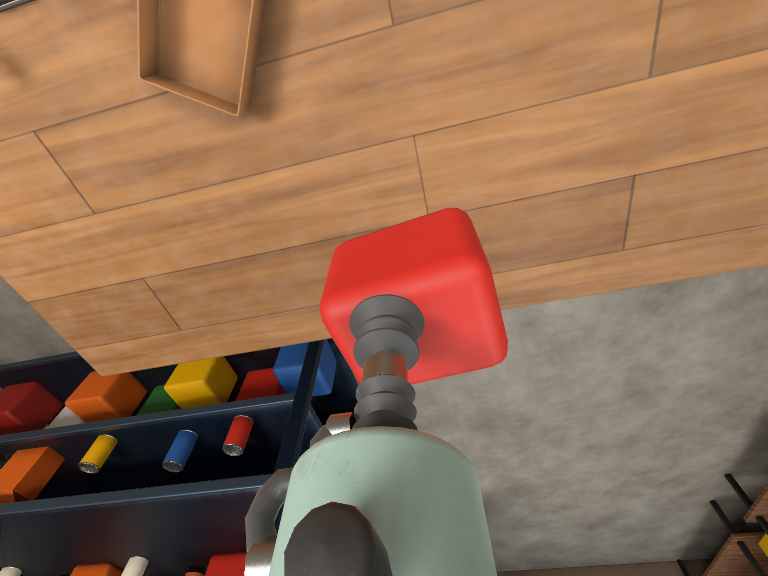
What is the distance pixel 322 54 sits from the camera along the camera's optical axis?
500 millimetres

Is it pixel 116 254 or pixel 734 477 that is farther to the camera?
pixel 734 477

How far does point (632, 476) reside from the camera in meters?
2.662

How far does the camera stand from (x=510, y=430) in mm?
2368

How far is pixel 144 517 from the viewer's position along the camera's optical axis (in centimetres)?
121.4

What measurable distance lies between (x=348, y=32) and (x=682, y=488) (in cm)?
370.2

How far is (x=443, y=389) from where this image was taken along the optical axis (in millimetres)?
2148

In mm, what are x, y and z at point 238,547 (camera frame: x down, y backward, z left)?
(950, -1343, 533)

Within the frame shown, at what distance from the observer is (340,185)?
605mm

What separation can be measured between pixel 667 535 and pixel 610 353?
255.7 centimetres

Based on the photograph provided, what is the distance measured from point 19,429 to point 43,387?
0.736 feet

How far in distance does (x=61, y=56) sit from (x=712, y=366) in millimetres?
2785

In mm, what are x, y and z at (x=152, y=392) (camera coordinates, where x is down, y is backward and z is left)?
(570, -2002, 1264)

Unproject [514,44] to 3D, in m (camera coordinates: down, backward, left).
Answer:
(-0.325, -0.489, -0.174)

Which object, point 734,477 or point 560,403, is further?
point 734,477

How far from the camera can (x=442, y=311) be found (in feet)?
0.387

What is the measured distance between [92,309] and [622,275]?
106.9cm

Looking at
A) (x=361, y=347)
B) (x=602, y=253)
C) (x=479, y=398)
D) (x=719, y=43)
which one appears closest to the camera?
(x=361, y=347)

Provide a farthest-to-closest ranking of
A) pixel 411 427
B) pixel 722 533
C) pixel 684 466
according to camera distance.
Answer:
pixel 722 533, pixel 684 466, pixel 411 427

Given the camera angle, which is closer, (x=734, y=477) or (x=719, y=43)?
(x=719, y=43)

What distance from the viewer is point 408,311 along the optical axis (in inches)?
4.53

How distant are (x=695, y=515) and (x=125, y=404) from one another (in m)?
4.223

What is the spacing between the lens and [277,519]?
3.160 ft
